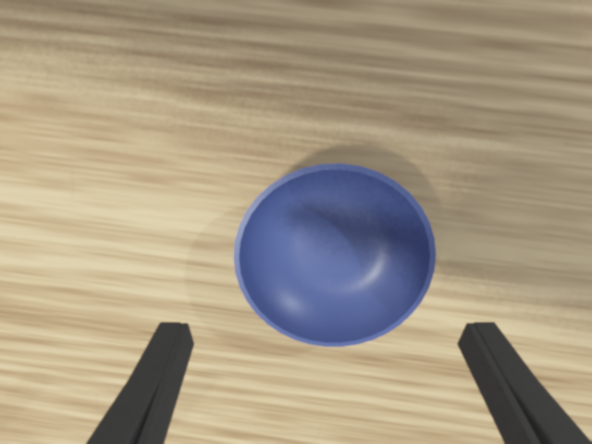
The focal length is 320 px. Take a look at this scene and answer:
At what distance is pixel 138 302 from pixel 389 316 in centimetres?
16.5

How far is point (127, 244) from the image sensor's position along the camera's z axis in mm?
204

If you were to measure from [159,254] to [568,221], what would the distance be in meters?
0.246

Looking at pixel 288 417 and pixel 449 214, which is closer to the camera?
pixel 449 214

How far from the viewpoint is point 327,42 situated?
0.162m

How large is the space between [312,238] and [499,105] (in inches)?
4.78

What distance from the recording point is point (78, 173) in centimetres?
19.1

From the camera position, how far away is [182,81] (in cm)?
17.2

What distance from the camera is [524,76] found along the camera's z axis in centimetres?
16.1

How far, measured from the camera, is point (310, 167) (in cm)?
15.5

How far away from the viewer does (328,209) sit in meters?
0.185

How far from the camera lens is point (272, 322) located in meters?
0.184

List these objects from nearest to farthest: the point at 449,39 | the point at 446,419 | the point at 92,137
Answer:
the point at 449,39, the point at 92,137, the point at 446,419

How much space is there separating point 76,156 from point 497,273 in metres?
0.262

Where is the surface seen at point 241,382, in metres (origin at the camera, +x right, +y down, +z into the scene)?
(-0.040, 0.118, 0.234)

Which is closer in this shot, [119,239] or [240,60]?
[240,60]

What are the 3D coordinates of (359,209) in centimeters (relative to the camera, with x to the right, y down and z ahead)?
(3.6, -0.7, 18.4)

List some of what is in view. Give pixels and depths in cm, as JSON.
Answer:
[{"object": "bowl", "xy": [334, 254], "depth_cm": 19.4}]
